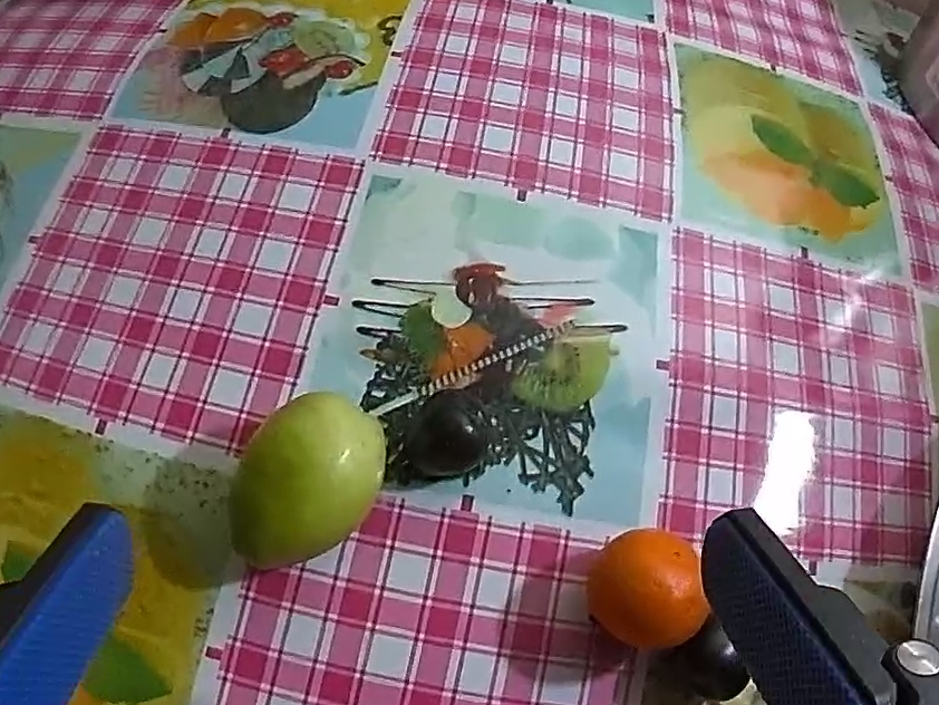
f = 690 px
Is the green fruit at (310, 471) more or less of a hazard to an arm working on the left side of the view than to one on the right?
more
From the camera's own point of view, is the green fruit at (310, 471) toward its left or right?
left
